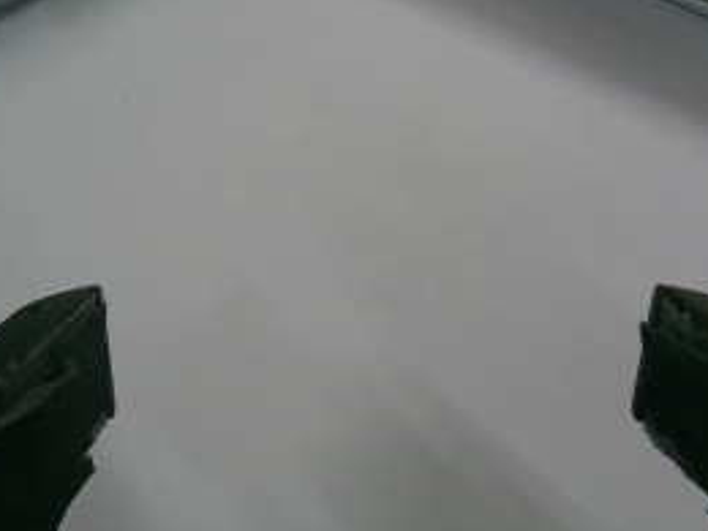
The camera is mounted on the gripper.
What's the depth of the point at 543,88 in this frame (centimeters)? Approximately 20.9 centimeters.
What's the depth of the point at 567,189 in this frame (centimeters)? 18.4 centimeters or so.
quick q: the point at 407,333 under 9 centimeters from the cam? no
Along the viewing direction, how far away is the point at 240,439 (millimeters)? Depth: 145 millimeters.
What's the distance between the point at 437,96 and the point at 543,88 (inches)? About 1.4 inches, straight-line.
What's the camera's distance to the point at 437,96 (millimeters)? Maybe 209 millimeters.
